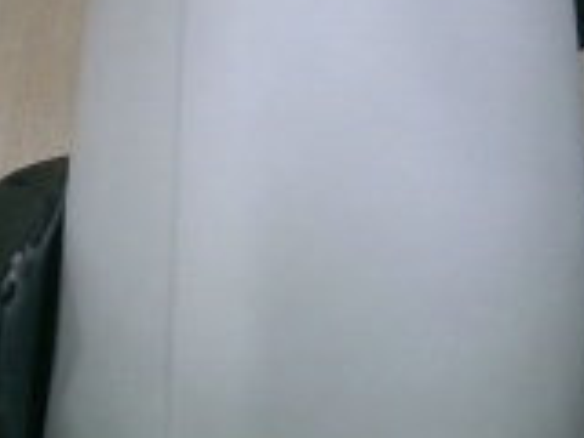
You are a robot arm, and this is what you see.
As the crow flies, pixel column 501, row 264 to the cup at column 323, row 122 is 1.9 centimeters.
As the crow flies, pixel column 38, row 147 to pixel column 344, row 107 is 10.5 centimeters.
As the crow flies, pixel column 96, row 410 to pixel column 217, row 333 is 1.4 centimeters.
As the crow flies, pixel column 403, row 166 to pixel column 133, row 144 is 2.4 centimeters.
